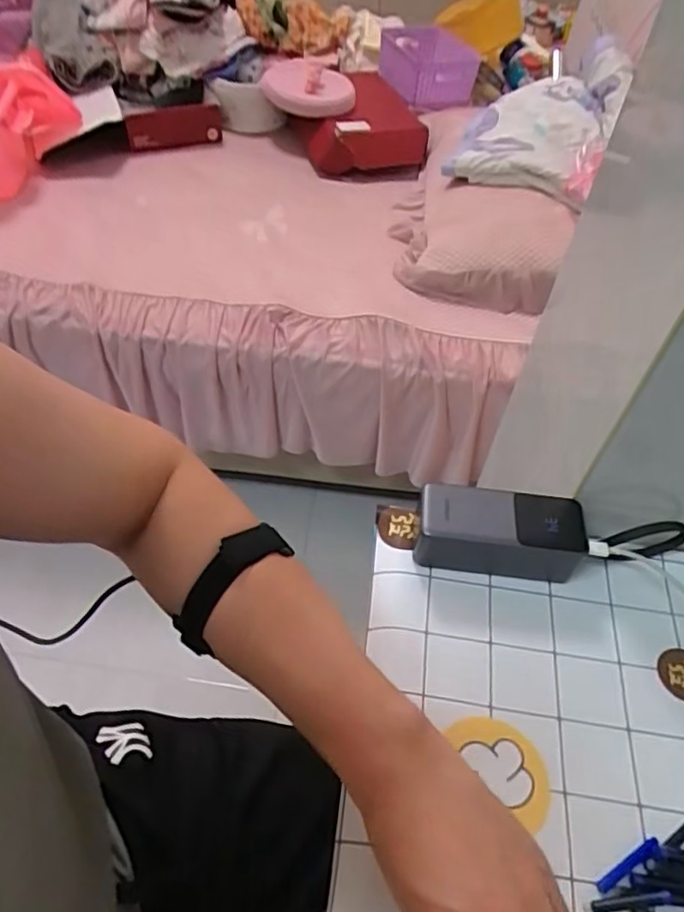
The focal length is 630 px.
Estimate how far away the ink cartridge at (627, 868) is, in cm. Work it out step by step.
Edge pixels: (597, 889), (659, 842)
Actual span ~ 4.8 cm
Apparent span = sqrt((659 - 597)**2 + (889 - 842)**2) = 78 px
Depth = focal length * actual span / apparent span = 630 * 4.8 / 78 = 38.8 cm
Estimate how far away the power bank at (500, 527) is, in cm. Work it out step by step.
Edge pixels: (419, 524), (588, 544)
Actual span ~ 13.8 cm
Apparent span = sqrt((588 - 419)**2 + (544 - 524)**2) = 170 px
Depth = focal length * actual span / apparent span = 630 * 13.8 / 170 = 51.1 cm
